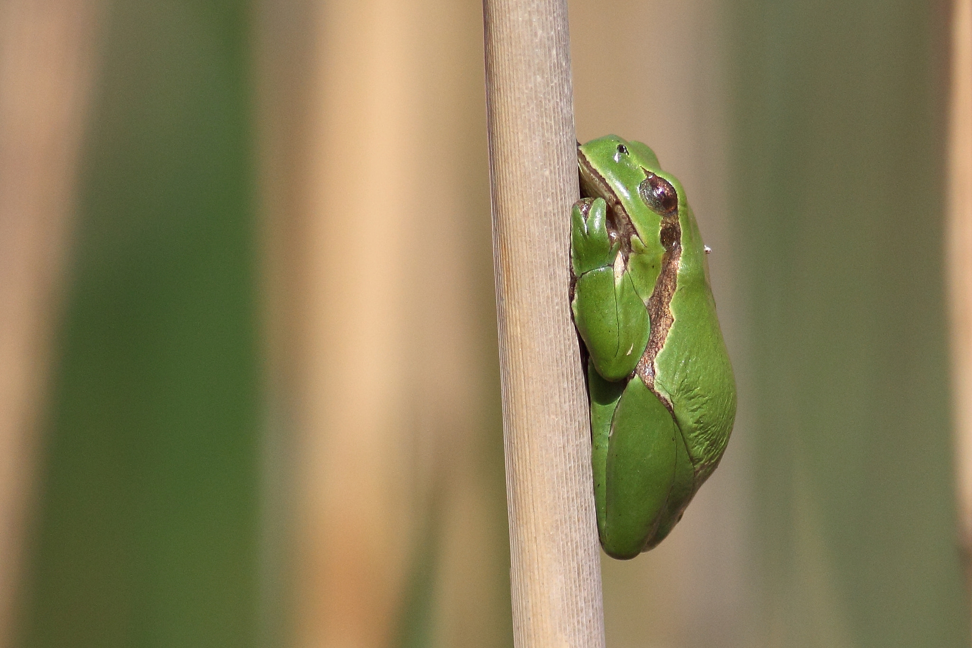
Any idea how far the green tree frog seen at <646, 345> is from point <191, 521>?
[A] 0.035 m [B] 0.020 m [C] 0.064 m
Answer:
[C] 0.064 m
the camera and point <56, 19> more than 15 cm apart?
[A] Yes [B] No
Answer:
[B] No
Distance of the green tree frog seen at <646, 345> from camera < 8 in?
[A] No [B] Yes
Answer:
[B] Yes
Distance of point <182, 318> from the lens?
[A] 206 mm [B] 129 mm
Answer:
[B] 129 mm
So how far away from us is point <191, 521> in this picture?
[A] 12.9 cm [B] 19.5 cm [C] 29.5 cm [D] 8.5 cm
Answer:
[A] 12.9 cm
